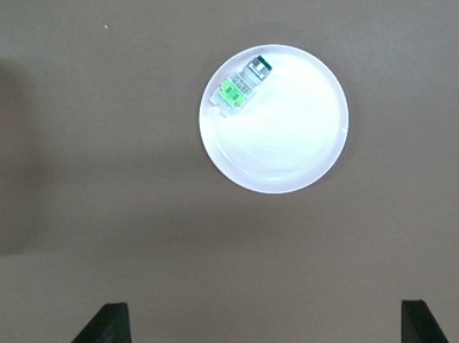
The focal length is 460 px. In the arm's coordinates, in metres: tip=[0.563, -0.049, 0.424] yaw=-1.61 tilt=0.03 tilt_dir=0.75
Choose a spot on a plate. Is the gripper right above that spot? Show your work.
Plate: pixel (284, 140)
Going straight down, the gripper lands at: (291, 158)
Error right in the image ≈ -0.009 m
Error up in the image ≈ 0.023 m
Image right, in the arm's axes = (cos(yaw), sin(yaw)) = (cos(-1.61), sin(-1.61)) = (-0.039, -0.999)
Image up, in the arm's axes = (-sin(yaw), cos(yaw)) = (0.999, -0.039)
Move = error right · image right + error up · image up = -0.009 · (-0.039, -0.999) + 0.023 · (0.999, -0.039) = (0.023, 0.008) m
Goal = tip + move = (0.563, -0.049) + (0.023, 0.008) = (0.586, -0.041) m
Distance to move = √(0.023² + 0.008²) = 0.024 m
Lined up (within 0.02 m)? 0.024 ≥ 0.02, so no
